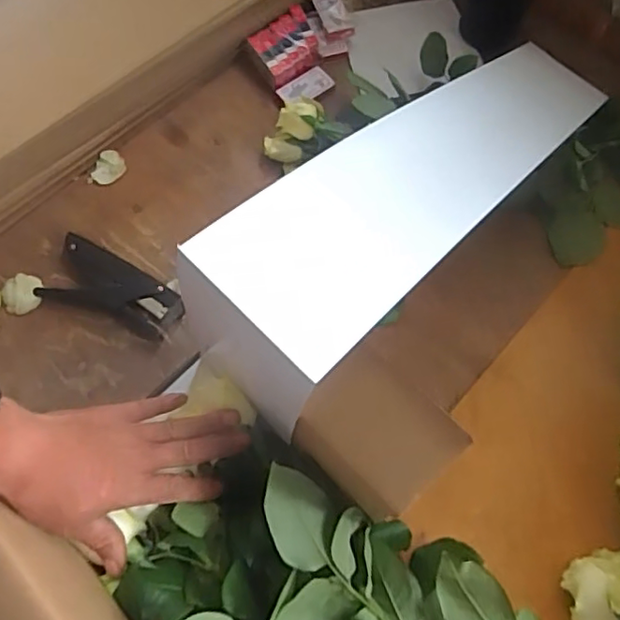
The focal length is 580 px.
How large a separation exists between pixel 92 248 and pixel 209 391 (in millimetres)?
219

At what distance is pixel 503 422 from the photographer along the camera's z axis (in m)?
0.600

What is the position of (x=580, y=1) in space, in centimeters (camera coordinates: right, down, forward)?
(35.6, -40.6, 70.6)

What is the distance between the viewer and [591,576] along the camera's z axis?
1.702 ft

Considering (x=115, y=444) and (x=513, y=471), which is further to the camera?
(x=513, y=471)

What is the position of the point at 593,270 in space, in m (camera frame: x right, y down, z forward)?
(0.316, -0.047, 0.644)

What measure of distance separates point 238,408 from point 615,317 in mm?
414

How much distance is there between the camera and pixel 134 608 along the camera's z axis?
47.5cm

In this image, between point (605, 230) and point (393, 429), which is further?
point (605, 230)

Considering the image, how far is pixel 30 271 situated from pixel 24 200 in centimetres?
7.8

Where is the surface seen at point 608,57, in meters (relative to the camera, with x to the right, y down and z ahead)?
(0.402, -0.340, 0.733)

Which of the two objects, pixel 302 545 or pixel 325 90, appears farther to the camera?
pixel 325 90

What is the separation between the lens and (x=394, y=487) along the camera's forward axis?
1.288 ft

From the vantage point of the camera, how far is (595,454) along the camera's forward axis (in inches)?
23.15

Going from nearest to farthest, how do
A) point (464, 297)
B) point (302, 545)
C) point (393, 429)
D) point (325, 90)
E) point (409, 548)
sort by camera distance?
point (393, 429), point (302, 545), point (409, 548), point (464, 297), point (325, 90)

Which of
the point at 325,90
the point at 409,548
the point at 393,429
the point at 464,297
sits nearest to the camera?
the point at 393,429

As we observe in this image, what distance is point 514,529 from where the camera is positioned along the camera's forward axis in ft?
1.867

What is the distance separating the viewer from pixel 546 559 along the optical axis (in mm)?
558

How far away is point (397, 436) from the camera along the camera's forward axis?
38.2cm

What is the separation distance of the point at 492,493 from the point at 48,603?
0.381m

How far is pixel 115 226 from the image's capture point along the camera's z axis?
654 millimetres

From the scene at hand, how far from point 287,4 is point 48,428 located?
56.5 cm

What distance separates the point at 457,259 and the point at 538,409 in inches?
6.63
